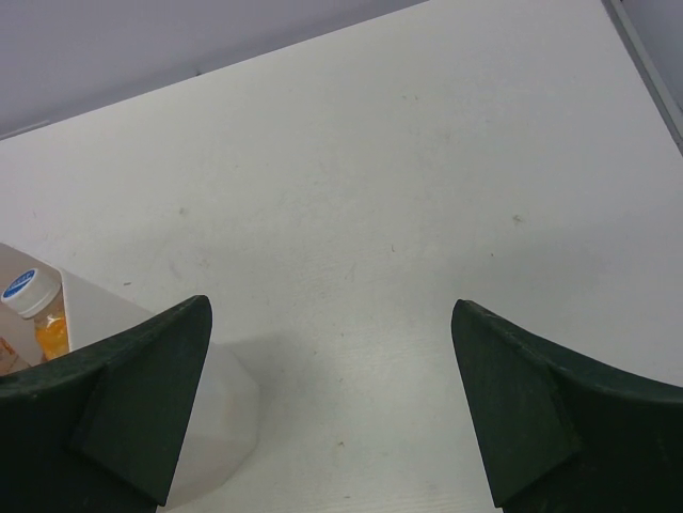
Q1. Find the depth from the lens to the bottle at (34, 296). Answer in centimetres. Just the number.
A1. 27.9

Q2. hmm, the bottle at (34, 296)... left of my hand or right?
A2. left

